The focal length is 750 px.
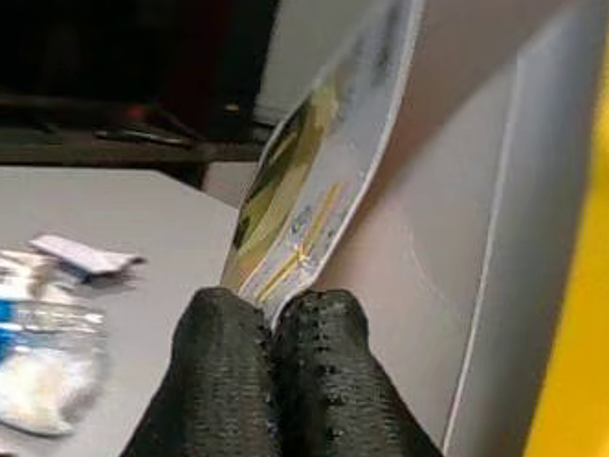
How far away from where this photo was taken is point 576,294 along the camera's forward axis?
2.68 inches

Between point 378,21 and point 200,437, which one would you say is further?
point 378,21

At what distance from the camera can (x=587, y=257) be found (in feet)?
0.226

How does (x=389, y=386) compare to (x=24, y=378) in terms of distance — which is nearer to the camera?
(x=389, y=386)

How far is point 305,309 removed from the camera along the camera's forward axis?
3.54 inches

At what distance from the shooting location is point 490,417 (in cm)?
8.8

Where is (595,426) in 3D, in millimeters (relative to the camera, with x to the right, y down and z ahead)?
(24, 16, 63)

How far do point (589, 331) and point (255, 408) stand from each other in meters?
0.030

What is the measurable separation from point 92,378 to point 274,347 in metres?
0.393

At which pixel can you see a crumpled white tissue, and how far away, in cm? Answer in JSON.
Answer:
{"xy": [30, 386], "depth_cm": 42.8}

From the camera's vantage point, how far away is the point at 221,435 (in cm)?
6.3

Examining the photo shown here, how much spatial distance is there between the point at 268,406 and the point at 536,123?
64 mm

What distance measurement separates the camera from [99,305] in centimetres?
62.9

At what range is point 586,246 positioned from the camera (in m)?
0.070

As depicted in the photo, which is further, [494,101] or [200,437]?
[494,101]

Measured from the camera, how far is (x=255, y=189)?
16.6cm

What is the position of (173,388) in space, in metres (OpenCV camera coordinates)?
(-0.013, 0.016, 0.071)
